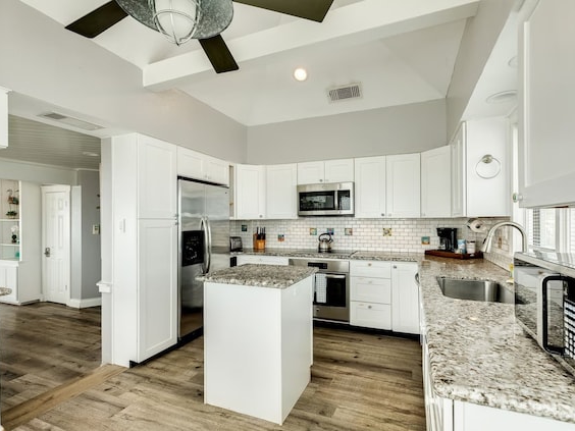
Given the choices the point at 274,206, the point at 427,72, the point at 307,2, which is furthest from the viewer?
the point at 274,206

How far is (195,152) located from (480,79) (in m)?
2.93

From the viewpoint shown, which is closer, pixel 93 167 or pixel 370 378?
pixel 370 378

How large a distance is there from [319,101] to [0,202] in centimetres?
585

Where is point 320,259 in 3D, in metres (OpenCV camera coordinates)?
(0.42, 0.55, 3.87)

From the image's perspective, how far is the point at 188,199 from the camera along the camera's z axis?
348 cm

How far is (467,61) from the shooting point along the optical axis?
2.28 m

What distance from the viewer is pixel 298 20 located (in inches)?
88.9

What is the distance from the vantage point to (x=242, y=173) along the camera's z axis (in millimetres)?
4546

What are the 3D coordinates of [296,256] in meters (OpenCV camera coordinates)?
(0.11, 0.53, 3.98)

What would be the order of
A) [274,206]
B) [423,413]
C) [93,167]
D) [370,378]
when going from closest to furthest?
[423,413] → [370,378] → [274,206] → [93,167]

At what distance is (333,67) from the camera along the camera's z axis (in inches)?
146

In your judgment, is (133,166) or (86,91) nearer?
(86,91)

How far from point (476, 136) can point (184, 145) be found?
2.92 meters

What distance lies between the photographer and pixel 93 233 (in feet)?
17.8

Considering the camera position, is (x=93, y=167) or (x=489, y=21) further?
(x=93, y=167)

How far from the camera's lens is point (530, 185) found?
1085mm

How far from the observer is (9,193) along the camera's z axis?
5.61m

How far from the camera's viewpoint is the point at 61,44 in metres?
2.27

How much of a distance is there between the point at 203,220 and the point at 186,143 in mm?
922

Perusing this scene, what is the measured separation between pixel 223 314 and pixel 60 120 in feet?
6.79

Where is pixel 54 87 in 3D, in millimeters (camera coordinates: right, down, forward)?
(-1669, -921, 2220)

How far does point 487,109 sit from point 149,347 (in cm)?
356
